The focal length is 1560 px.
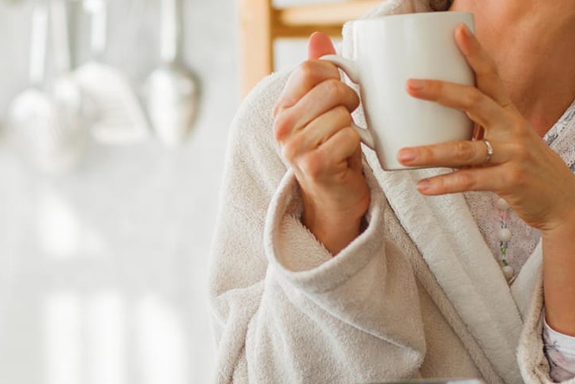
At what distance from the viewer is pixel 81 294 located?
3.27 meters

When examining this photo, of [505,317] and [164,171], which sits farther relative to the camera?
[164,171]

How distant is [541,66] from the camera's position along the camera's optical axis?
4.74 feet

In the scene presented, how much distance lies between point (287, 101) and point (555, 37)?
0.42 metres

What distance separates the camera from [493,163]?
1.06 m

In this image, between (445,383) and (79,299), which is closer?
(445,383)

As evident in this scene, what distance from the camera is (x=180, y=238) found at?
10.4ft

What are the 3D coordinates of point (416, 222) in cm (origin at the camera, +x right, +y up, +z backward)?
(11, -3, -133)

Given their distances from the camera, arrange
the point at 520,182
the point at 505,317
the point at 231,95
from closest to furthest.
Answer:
the point at 520,182 < the point at 505,317 < the point at 231,95

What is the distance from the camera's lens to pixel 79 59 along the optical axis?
10.6 feet

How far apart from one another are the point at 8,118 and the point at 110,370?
1.89ft

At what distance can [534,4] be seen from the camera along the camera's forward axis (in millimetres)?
1389

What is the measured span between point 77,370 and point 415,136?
7.72ft

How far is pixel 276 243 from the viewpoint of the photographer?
1125 mm

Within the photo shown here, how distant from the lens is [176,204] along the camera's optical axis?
10.4 ft

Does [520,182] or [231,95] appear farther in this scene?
[231,95]

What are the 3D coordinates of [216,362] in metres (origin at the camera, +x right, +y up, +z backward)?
(-0.06, -0.14, -1.30)

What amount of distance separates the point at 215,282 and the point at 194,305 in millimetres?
1855

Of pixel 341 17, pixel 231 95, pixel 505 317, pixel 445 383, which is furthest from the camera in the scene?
pixel 231 95

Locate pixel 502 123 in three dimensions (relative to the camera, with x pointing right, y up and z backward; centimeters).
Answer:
(14, 5, -104)

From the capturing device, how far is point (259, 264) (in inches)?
52.2

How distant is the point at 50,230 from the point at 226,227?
1.98 m

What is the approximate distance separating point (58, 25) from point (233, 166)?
191 centimetres
